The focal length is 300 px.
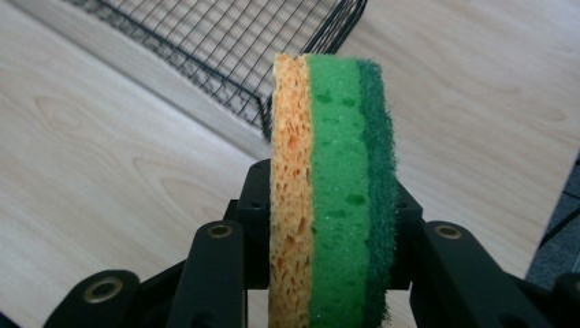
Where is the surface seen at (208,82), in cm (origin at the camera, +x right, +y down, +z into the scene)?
(-6.6, -6.7, 24.4)

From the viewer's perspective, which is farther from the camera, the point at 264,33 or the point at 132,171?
the point at 264,33

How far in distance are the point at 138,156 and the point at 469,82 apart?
278 millimetres

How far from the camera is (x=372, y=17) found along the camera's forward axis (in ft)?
0.86

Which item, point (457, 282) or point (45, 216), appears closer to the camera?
point (457, 282)

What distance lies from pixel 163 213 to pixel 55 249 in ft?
0.26

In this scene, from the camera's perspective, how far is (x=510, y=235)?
22.3 centimetres

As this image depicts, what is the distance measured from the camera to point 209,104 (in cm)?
24.1

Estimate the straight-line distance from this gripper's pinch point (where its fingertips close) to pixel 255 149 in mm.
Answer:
128

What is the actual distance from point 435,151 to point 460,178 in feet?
0.09

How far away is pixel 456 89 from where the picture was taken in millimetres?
248

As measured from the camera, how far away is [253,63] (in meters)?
0.25

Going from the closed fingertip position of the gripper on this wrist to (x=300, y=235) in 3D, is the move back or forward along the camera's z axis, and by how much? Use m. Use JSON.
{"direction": "back", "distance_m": 0.052}

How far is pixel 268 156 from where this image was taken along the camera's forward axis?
232 mm

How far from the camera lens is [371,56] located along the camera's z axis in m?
0.25

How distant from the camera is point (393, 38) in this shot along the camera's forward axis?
0.845 ft

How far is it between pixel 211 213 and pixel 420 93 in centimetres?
19.5

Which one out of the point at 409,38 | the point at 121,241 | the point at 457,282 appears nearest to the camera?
the point at 457,282

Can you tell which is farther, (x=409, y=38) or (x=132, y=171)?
(x=409, y=38)

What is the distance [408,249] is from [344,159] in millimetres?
32

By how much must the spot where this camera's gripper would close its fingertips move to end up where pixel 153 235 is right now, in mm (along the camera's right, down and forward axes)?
(-109, 47, 106)

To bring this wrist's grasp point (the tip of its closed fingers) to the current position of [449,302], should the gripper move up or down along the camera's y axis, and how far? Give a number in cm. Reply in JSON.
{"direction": "down", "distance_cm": 1.9}

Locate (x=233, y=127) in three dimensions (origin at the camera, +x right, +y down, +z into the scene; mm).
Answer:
(-45, -29, 237)

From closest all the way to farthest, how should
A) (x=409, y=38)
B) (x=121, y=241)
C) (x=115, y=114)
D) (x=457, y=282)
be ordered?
(x=457, y=282) < (x=121, y=241) < (x=115, y=114) < (x=409, y=38)

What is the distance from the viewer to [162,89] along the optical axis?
243 mm

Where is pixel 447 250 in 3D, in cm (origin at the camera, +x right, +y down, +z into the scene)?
(3.5, 1.9, 6.5)

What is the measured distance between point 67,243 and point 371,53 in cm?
28.1
